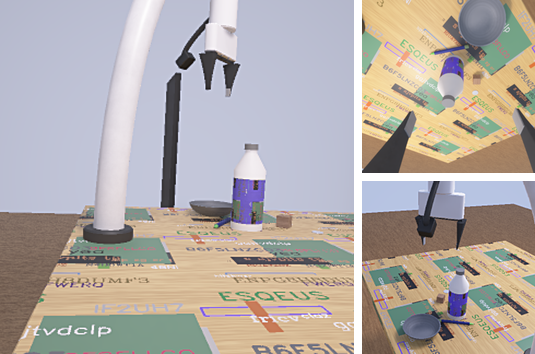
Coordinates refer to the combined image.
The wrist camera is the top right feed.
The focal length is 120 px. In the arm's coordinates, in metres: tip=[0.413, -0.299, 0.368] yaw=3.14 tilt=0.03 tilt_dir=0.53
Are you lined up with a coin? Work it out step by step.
Coin: at (475, 92)
Going straight down, the gripper lands at: (465, 30)
Gap right in the picture ≈ 0.040 m
Gap up in the picture ≈ -0.247 m
Picture right, in the arm's axes = (cos(yaw), sin(yaw)) = (cos(3.14), sin(3.14)) = (-1.000, 0.002)
Picture up, in the arm's axes = (-sin(yaw), cos(yaw)) = (-0.002, -1.000)
Move = gap right × picture right + gap up × picture up = 0.040 × (-1.000, 0.002) + (-0.247) × (-0.002, -1.000) = (-0.040, 0.247) m
New position = tip + move = (0.413, -0.299) + (-0.040, 0.247) = (0.373, -0.052) m
Distance to move = √((-0.040)² + 0.247²) = 0.250 m
Lined up (within 0.02 m)? 0.250 ≥ 0.02, so no
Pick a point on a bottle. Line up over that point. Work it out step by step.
Bottle: at (451, 80)
Going straight down, the gripper lands at: (465, 30)
Gap right in the picture ≈ -0.034 m
Gap up in the picture ≈ -0.083 m
Picture right, in the arm's axes = (cos(yaw), sin(yaw)) = (cos(3.14), sin(3.14)) = (-1.000, 0.002)
Picture up, in the arm's axes = (-sin(yaw), cos(yaw)) = (-0.002, -1.000)
Move = gap right × picture right + gap up × picture up = -0.034 × (-1.000, 0.002) + (-0.083) × (-0.002, -1.000) = (0.034, 0.083) m
New position = tip + move = (0.413, -0.299) + (0.034, 0.083) = (0.447, -0.216) m
Distance to move = √(0.034² + 0.083²) = 0.090 m
Lined up before the move (within 0.02 m)? 0.090 ≥ 0.02, so no
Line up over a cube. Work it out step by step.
Cube: at (476, 79)
Going straight down, the gripper lands at: (465, 30)
Gap right in the picture ≈ 0.040 m
Gap up in the picture ≈ -0.160 m
Picture right, in the arm's axes = (cos(yaw), sin(yaw)) = (cos(3.14), sin(3.14)) = (-1.000, 0.002)
Picture up, in the arm's axes = (-sin(yaw), cos(yaw)) = (-0.002, -1.000)
Move = gap right × picture right + gap up × picture up = 0.040 × (-1.000, 0.002) + (-0.160) × (-0.002, -1.000) = (-0.040, 0.160) m
New position = tip + move = (0.413, -0.299) + (-0.040, 0.160) = (0.373, -0.139) m
Distance to move = √((-0.040)² + 0.160²) = 0.165 m
Lined up before the move (within 0.02 m)? 0.165 ≥ 0.02, so no
